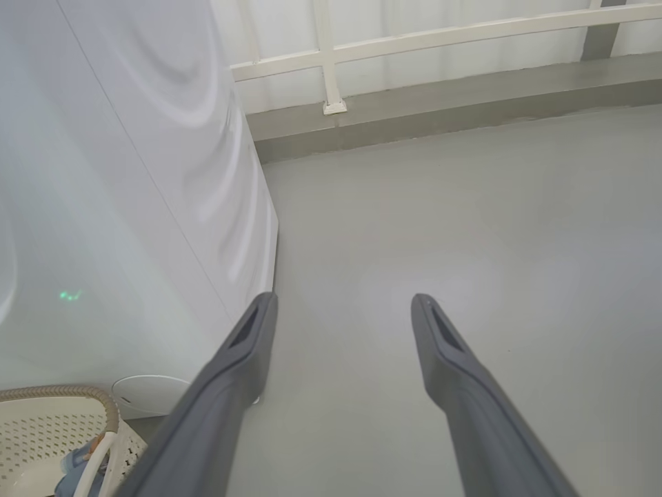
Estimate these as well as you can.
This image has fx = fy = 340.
Is the gap between the camera and the washing machine @ column 101, row 172 smaller than 600 mm? Return a boolean.
Answer:
True
what depth is the basket @ column 31, row 422 at
I need it in mm.
Answer:
About 410 mm
Looking at this photo, would you say pixel column 587, row 30 is nearer to the camera than pixel column 87, row 265? Return a boolean.
Answer:
False
At what distance from the camera does the white railing @ column 445, row 41 appear, in mm?
Answer:
About 1005 mm
Please verify whether the lens is less than 400 mm from pixel column 420, row 183. Return a boolean.
Answer:
False
